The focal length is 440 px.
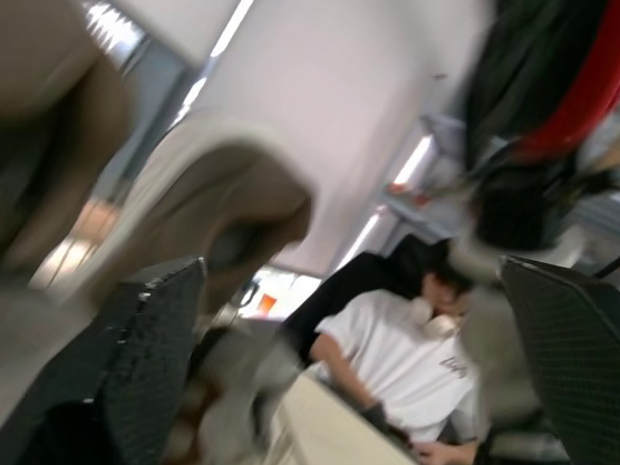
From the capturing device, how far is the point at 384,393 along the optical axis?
3.770 ft

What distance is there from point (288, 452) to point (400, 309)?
819mm

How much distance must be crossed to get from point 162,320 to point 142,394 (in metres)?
0.01

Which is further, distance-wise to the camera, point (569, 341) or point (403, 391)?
point (403, 391)

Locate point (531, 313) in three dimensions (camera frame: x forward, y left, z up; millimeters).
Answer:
(90, -46, -17)

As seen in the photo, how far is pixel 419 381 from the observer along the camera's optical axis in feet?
3.86

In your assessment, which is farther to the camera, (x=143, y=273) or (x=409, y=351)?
(x=409, y=351)

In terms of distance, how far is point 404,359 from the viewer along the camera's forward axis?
1.19 m

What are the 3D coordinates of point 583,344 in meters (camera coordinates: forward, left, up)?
(0.072, -0.046, -0.019)

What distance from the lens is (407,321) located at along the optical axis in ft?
4.06

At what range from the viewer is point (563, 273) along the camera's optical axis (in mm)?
83

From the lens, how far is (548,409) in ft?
0.27

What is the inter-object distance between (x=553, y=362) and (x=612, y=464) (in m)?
0.02

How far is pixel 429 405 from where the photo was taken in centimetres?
116.7

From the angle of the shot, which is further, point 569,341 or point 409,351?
point 409,351

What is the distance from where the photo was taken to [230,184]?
0.24m

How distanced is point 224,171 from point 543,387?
0.20m

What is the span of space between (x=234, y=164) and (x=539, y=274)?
0.19 meters

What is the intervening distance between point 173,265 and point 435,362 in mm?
1218

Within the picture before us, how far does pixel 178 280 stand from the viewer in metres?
0.09

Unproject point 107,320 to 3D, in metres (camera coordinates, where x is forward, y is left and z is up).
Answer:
(0.068, 0.031, -0.014)
